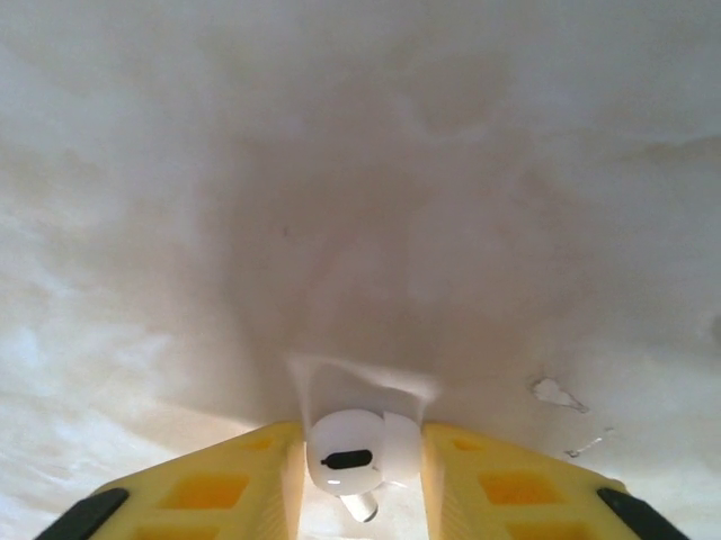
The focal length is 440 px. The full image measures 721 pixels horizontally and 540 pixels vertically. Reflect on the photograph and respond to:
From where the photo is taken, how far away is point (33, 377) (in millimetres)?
99

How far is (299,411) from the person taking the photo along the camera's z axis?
9.3 centimetres

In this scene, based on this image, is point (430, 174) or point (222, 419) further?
point (222, 419)

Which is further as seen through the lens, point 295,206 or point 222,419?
point 222,419

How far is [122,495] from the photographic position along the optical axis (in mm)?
62

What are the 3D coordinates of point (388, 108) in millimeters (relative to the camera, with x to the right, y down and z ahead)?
(4, -23, 60)

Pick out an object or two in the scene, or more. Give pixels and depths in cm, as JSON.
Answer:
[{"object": "white earbud", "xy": [347, 451], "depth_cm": 8.2}]

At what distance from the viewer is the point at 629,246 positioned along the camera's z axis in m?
0.065

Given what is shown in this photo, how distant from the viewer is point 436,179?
64 millimetres

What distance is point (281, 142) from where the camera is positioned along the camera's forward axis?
6.5 cm

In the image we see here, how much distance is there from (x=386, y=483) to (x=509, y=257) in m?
0.062

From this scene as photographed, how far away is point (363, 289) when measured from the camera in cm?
7.5

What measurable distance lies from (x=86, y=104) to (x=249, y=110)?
0.026m

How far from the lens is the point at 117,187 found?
72 mm

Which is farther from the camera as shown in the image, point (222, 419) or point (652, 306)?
point (222, 419)

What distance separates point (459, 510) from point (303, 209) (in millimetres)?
49

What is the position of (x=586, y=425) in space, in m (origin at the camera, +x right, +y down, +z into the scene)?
(0.043, 0.029, 0.084)

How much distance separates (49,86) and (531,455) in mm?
95
